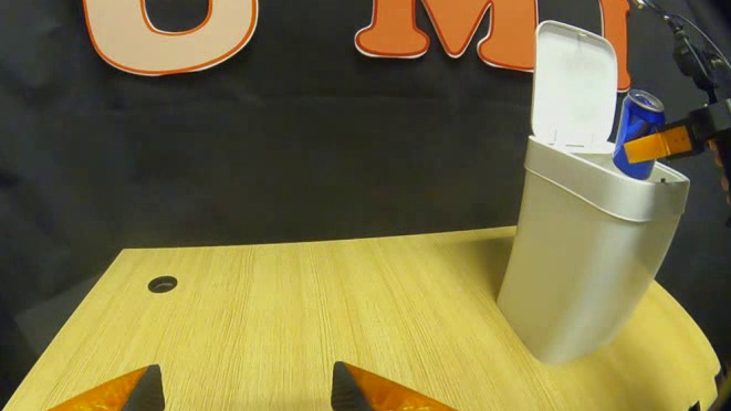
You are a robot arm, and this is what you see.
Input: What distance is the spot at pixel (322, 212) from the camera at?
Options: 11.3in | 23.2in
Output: 23.2in
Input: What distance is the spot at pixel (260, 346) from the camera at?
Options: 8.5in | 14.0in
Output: 14.0in
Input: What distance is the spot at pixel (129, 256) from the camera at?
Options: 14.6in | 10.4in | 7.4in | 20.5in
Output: 20.5in
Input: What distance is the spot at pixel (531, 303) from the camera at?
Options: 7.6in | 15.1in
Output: 15.1in
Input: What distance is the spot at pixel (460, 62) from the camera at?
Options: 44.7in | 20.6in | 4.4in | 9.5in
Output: 20.6in
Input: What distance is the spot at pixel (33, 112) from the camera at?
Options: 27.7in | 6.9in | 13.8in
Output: 13.8in
